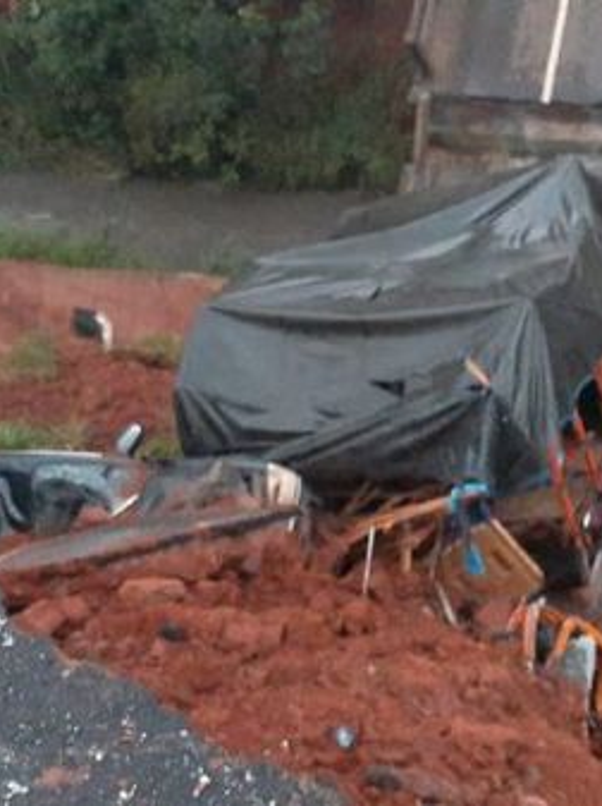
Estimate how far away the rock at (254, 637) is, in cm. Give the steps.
Edges: (223, 629), (282, 642)
Actual size ≈ 21.2 cm
Size in the image = √((282 - 223)² + (642 - 629)²) = 60 px
Focal length ≈ 1970 px
Distance = focal length × actual size / size in the image = 1970 × 21.2 / 60 = 696.1 cm
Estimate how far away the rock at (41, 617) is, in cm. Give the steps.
Edges: (16, 618), (66, 618)
Actual size ≈ 17.7 cm
Size in the image = 66 - 16 = 50 px
Distance = focal length × actual size / size in the image = 1970 × 17.7 / 50 = 697.4 cm
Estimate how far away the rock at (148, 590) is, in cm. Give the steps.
Edges: (117, 591), (187, 588)
Actual size ≈ 25.4 cm
Size in the image = √((187 - 117)² + (591 - 588)²) = 70 px
Distance = focal length × actual size / size in the image = 1970 × 25.4 / 70 = 714.8 cm
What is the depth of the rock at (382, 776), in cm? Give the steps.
Edges: (364, 777), (405, 782)
Actual size ≈ 13.3 cm
Size in the image = √((405 - 364)² + (782 - 777)²) = 41 px
Distance = focal length × actual size / size in the image = 1970 × 13.3 / 41 = 639.0 cm
